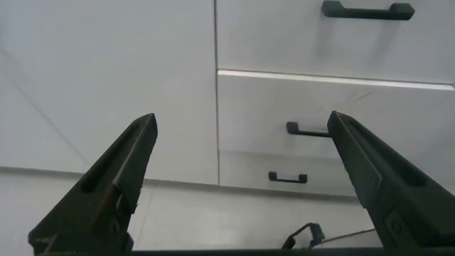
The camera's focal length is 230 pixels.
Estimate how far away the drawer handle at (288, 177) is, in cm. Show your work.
Actual span ≈ 10.5 cm
Edges: (268, 176), (307, 179)
Span in the image = √((307 − 268)² + (179 − 176)²) = 39 px
Depth = focal length × actual span / span in the image = 230 × 10.5 / 39 = 61.9 cm
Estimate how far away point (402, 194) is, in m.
0.08
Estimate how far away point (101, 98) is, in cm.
45.0
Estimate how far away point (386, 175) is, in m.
0.08
